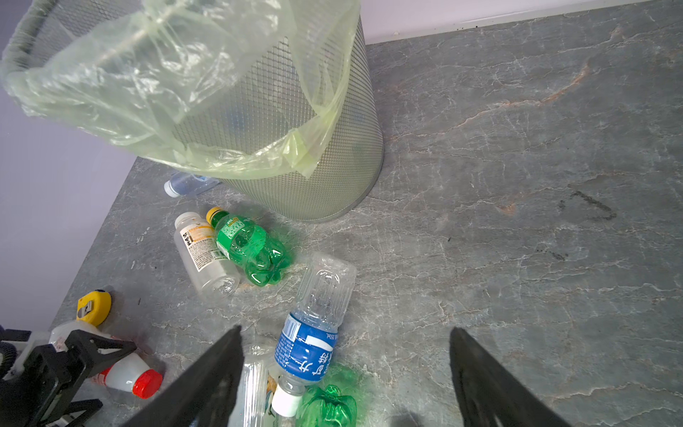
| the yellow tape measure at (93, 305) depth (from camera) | 434 mm |
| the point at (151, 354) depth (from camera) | 385 mm |
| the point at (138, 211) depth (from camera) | 524 mm |
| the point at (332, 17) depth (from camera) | 142 mm |
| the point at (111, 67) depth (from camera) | 102 mm |
